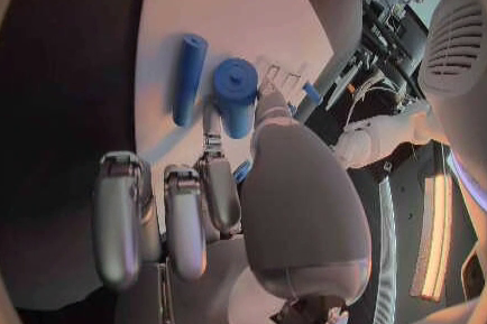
Prompt: how far between the cylinder and the longer blue peg
[inches] Answer in JSON.
Response: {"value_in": 1.6}

Prompt: What's the span of the longer blue peg along its longest direction? [inches] Answer in JSON.
Response: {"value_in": 2.0}

